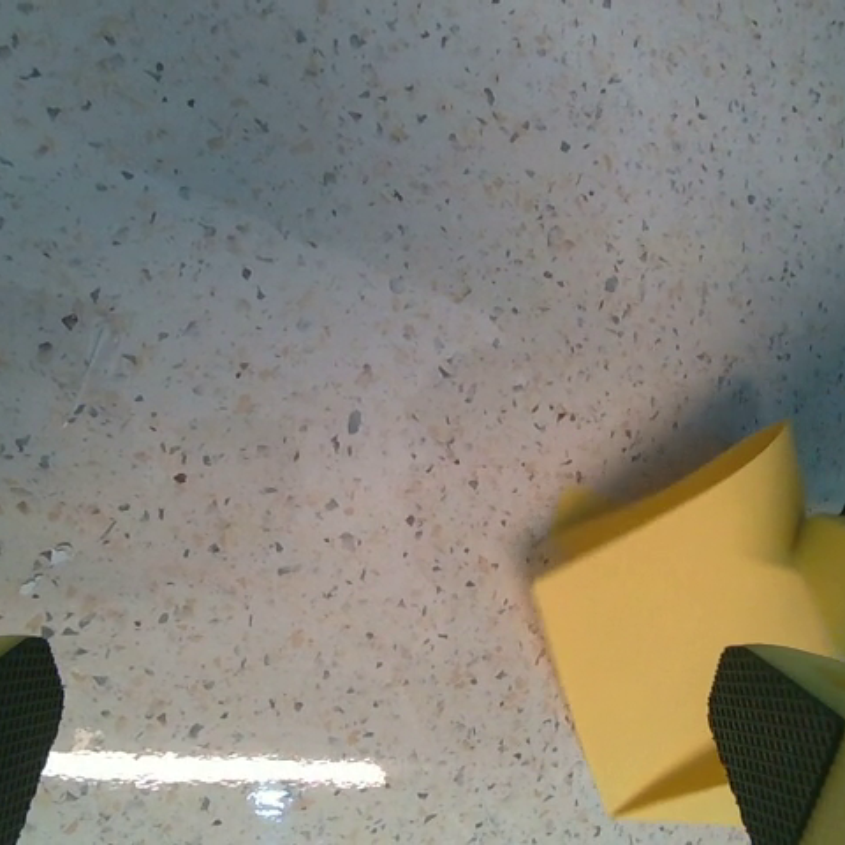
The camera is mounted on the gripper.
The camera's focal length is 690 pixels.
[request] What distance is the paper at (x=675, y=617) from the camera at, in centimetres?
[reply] 19
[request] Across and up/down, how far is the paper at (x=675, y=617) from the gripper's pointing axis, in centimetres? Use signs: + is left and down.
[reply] [-8, 7]
